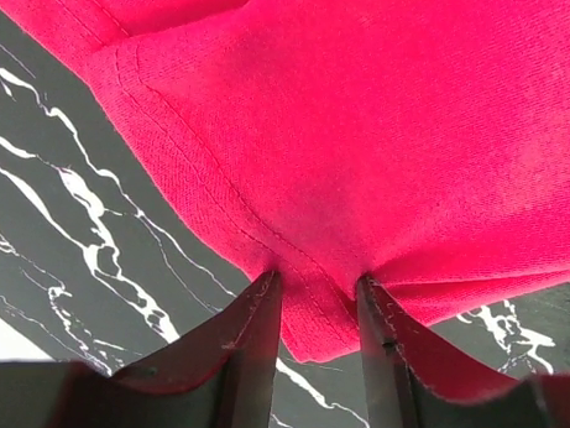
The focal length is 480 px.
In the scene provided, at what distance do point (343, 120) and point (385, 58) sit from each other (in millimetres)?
18

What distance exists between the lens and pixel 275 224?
0.140 meters

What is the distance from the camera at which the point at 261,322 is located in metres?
0.106

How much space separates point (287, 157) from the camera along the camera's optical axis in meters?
0.129

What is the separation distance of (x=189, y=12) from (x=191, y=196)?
4.9 cm

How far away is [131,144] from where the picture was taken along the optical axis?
0.140 metres

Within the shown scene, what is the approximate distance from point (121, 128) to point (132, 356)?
0.143m

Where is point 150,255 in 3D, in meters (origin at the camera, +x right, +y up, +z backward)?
(-0.050, -0.016, -0.186)

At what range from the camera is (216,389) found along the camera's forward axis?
65 mm

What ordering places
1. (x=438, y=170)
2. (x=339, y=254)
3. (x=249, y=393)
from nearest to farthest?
(x=249, y=393) → (x=438, y=170) → (x=339, y=254)

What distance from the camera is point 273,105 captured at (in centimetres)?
12.2

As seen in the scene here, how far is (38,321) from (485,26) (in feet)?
0.824

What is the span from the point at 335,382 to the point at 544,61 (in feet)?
0.458

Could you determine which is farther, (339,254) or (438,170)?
(339,254)

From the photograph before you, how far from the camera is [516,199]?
112mm

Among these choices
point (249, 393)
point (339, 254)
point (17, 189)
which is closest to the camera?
point (249, 393)

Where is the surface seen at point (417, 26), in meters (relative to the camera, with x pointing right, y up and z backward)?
(0.029, 0.040, -0.102)

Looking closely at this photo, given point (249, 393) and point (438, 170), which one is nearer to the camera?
point (249, 393)

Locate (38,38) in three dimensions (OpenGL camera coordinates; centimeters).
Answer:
(-6.4, 4.5, -13.1)

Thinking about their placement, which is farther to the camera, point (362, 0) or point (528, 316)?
point (528, 316)

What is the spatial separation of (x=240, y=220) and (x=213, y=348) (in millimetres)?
58

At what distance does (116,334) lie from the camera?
0.765 feet

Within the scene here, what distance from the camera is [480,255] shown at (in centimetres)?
12.2
